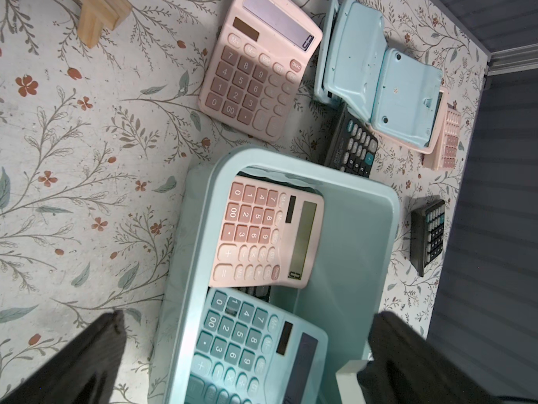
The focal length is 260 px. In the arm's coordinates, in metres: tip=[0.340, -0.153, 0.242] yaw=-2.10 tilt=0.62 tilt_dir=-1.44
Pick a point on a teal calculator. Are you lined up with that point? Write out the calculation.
Teal calculator: at (246, 344)
Where the gripper would land if lowered vertically: (144, 205)
Offset right in the picture ≈ 0.090 m
Offset up in the picture ≈ -0.144 m
Picture right, in the arm's axes = (cos(yaw), sin(yaw)) = (cos(-2.10), sin(-2.10)) = (-0.505, -0.863)
Picture up, in the arm's axes = (-sin(yaw), cos(yaw)) = (0.863, -0.505)
Move = offset right · picture right + offset up · picture up = 0.090 · (-0.505, -0.863) + (-0.144) · (0.863, -0.505) = (-0.170, -0.005) m
Target = tip + move = (0.340, -0.153) + (-0.170, -0.005) = (0.170, -0.158) m
Distance to move = √((-0.170)² + (-0.005)²) = 0.170 m
Lined up (within 0.02 m)? 0.170 ≥ 0.02, so no
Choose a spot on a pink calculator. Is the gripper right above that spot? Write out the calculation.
Pink calculator: at (264, 231)
Where the gripper would land if lowered vertically: (144, 205)
Offset right in the picture ≈ 0.125 m
Offset up in the picture ≈ -0.033 m
Picture right, in the arm's axes = (cos(yaw), sin(yaw)) = (cos(-2.10), sin(-2.10)) = (-0.505, -0.863)
Picture up, in the arm's axes = (-sin(yaw), cos(yaw)) = (0.863, -0.505)
Move = offset right · picture right + offset up · picture up = 0.125 · (-0.505, -0.863) + (-0.033) · (0.863, -0.505) = (-0.092, -0.091) m
Target = tip + move = (0.340, -0.153) + (-0.092, -0.091) = (0.248, -0.244) m
Distance to move = √((-0.092)² + (-0.091)²) = 0.129 m
Lined up (within 0.02 m)? 0.129 ≥ 0.02, so no
